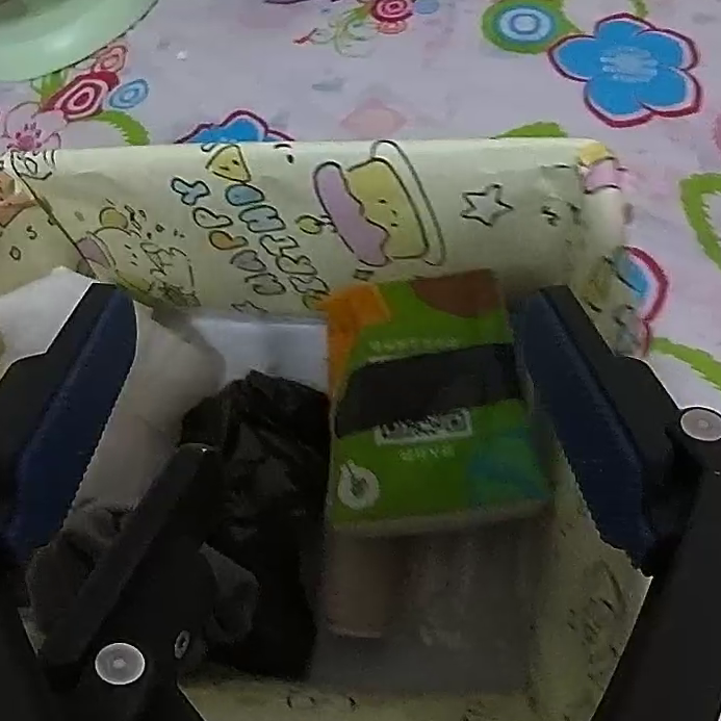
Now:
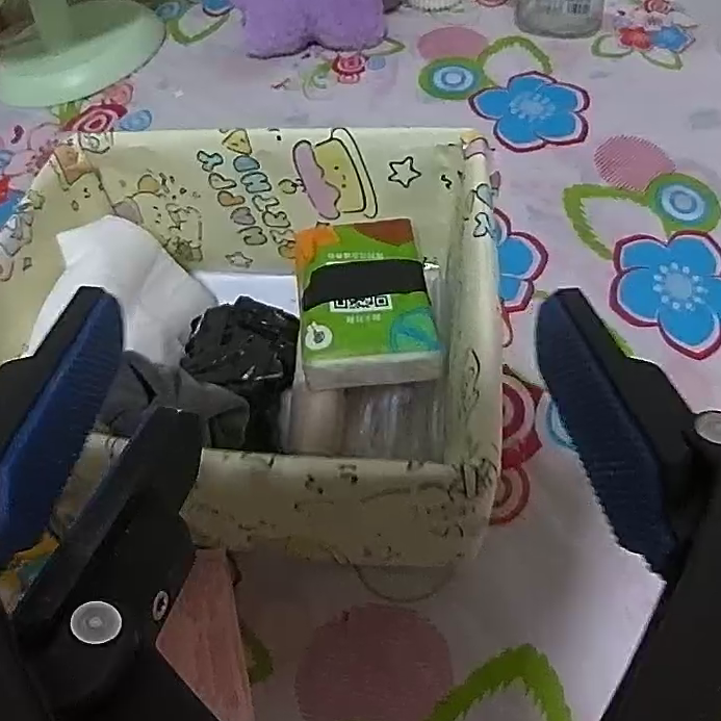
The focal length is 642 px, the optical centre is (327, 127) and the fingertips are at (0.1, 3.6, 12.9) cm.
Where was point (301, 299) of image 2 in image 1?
[334, 406]
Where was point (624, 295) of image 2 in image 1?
out of view
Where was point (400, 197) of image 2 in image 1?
[479, 239]
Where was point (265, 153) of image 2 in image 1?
[272, 181]
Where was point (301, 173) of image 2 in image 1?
[328, 207]
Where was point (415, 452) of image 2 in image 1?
[496, 611]
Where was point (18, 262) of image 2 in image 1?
out of view
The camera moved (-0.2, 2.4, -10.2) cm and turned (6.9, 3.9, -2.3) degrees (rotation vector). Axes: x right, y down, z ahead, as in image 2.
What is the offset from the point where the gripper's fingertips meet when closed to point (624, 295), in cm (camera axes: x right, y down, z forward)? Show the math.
Match in image 1: out of view, so can't triangulate
Depth by eye ≈ 29.2 cm
Right of the camera ≈ 15.0 cm
Down from the camera ≈ 8.5 cm
Offset = (right, down, depth) − fingertips = (15.0, 8.5, 29.2) − (0.1, 3.6, 12.9) = (14.9, 4.9, 16.3) cm
Between the fingers? no
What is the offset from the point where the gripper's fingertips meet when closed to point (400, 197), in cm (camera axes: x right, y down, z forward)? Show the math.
Match in image 1: (479, 239)
Lens distortion: small
Without the rotation = (479, 239) rotated by (-6.9, -3.9, 2.3) degrees = (431, 324)
Disparity in y = 324 − 197 = 127 px
Pixels from centre = 324 − 127 = 197 px
Depth = (focal length × move down − pixels from centre × move ahead) / disparity = (642 × 2.4 − 197 × (-10.2)) / 127 = (1540.8 − (-2009.4)) / 127 = 3550.2 / 127 = 28.0 cm
Right of the camera = (x − centre x) × depth / focal length = (400 − 327) × 28.0 / 642 = 3.2 cm
Down from the camera = (y − centre y) × depth / focal length = (197 − 127) × 28.0 / 642 = 3.1 cm
Offset = (right, down, depth) − fingertips = (3.2, 3.1, 28.0) − (0.1, 3.6, 12.9) = (3.1, -0.5, 15.1) cm
Between the fingers? no
